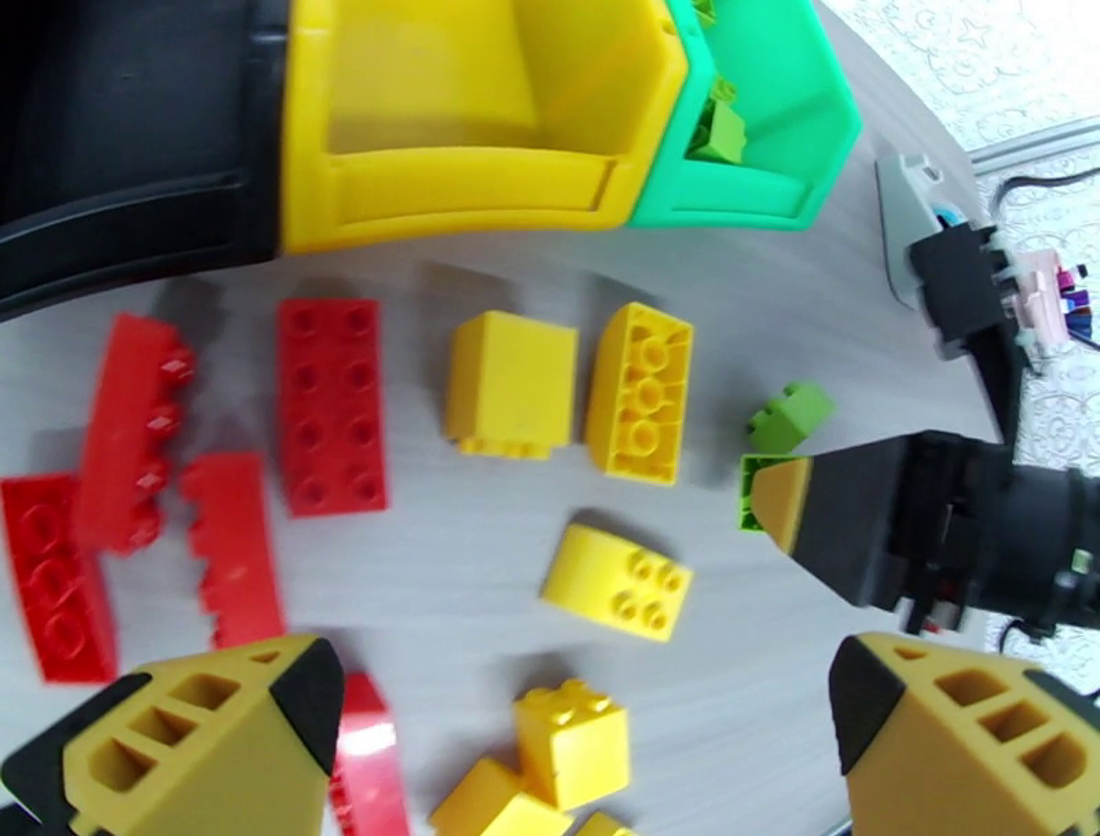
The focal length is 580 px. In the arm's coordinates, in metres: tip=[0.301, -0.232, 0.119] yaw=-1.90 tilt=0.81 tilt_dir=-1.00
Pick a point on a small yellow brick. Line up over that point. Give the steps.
Small yellow brick: at (571, 729)
Going straight down, the gripper lands at: (393, 582)
Offset right in the picture ≈ 0.051 m
Offset up in the picture ≈ -0.053 m
Picture right, in the arm's axes = (cos(yaw), sin(yaw)) = (cos(-1.90), sin(-1.90)) = (-0.323, -0.946)
Picture up, in the arm's axes = (-sin(yaw), cos(yaw)) = (0.946, -0.323)
Move = offset right * picture right + offset up * picture up = 0.051 * (-0.323, -0.946) + (-0.053) * (0.946, -0.323) = (-0.067, -0.031) m
New position = tip + move = (0.301, -0.232) + (-0.067, -0.031) = (0.234, -0.263) m
Distance to move = sqrt((-0.067)^2 + (-0.031)^2) = 0.074 m
Lined up already (within 0.02 m)? 0.074 >= 0.02, so no
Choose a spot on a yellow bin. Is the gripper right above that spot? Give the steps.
Yellow bin: at (440, 114)
Going straight down, the gripper lands at: (393, 582)
Offset right in the picture ≈ 0.004 m
Offset up in the picture ≈ 0.171 m
Picture right, in the arm's axes = (cos(yaw), sin(yaw)) = (cos(-1.90), sin(-1.90)) = (-0.323, -0.946)
Picture up, in the arm's axes = (-sin(yaw), cos(yaw)) = (0.946, -0.323)
Move = offset right * picture right + offset up * picture up = 0.004 * (-0.323, -0.946) + 0.171 * (0.946, -0.323) = (0.160, -0.059) m
New position = tip + move = (0.301, -0.232) + (0.160, -0.059) = (0.461, -0.291) m
Distance to move = sqrt(0.160^2 + (-0.059)^2) = 0.171 m
Lined up (within 0.02 m)? 0.171 >= 0.02, so no
